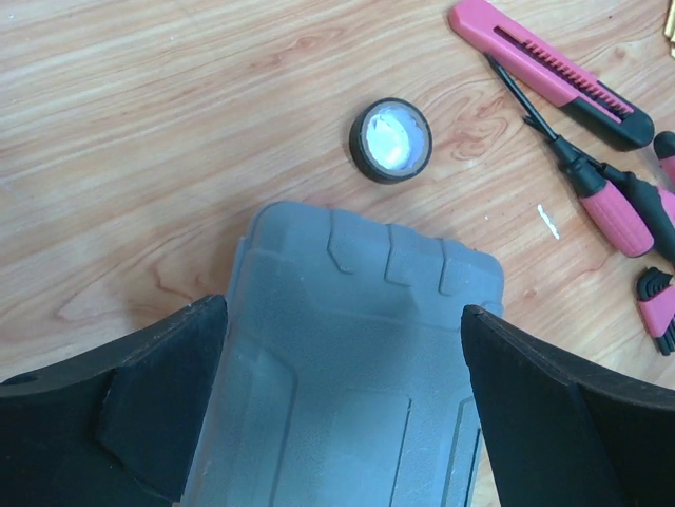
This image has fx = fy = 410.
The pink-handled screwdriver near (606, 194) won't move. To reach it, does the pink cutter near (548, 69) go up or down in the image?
Down

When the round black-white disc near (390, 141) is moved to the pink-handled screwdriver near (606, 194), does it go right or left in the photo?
Right

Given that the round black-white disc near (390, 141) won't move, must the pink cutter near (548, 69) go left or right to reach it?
Left

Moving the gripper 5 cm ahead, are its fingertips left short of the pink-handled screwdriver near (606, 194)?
Yep

